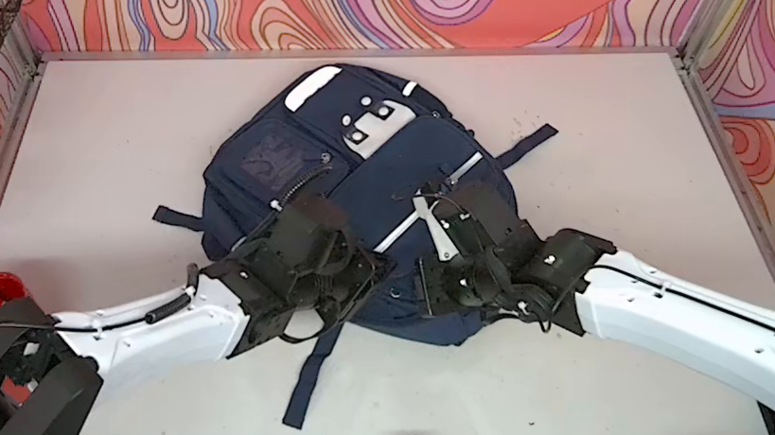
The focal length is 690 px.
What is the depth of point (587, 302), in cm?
56.7
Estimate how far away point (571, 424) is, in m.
0.836
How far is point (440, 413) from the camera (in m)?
0.845
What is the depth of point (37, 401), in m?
0.437
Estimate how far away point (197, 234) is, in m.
0.991
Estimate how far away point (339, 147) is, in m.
0.985
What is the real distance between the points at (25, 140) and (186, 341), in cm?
68.4
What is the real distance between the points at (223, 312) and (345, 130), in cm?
44.8
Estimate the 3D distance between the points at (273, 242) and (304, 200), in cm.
5.1
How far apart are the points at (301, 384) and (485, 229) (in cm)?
35.9
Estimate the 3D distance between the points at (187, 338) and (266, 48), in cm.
78.1
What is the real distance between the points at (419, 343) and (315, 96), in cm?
39.3
